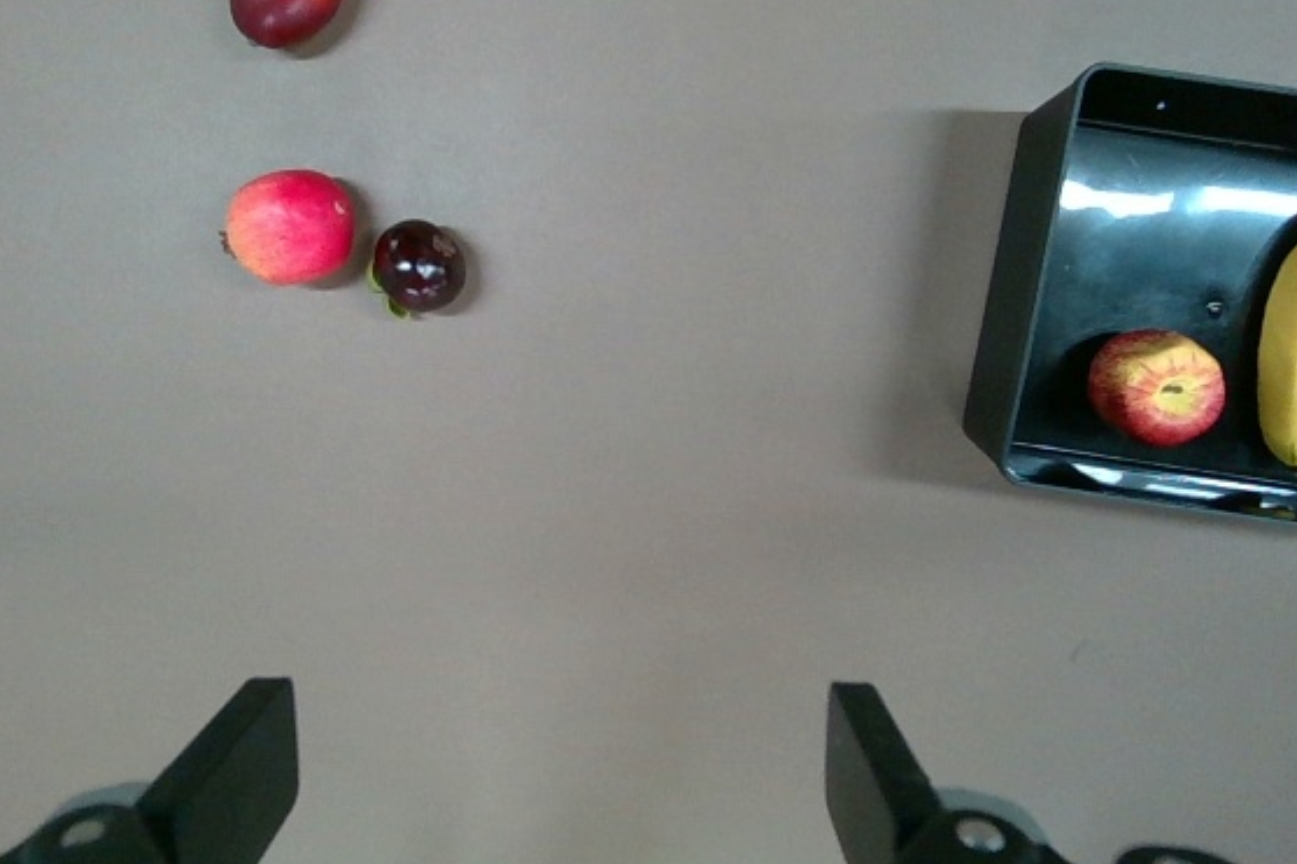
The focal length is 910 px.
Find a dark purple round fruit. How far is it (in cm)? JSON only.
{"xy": [417, 264], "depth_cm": 57.7}
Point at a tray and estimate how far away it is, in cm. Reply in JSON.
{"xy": [1000, 282], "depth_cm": 59.0}
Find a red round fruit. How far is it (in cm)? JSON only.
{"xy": [289, 227], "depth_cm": 56.6}
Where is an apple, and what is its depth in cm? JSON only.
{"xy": [1158, 385], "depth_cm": 54.9}
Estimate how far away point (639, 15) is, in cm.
59.8
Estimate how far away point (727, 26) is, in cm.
59.7
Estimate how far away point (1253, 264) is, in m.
0.601
